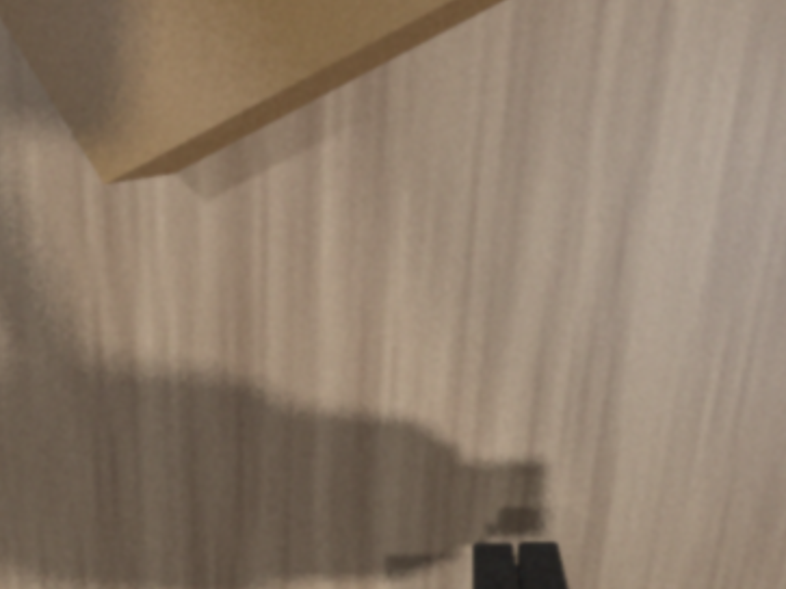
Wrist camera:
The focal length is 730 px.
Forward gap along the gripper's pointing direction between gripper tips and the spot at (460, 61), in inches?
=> 1.0 inches
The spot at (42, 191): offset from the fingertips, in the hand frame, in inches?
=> 3.7 inches to the left, 2.9 inches up, 1.0 inches forward
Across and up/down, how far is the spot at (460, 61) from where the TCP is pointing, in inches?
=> 0.4 inches to the left, 3.9 inches up
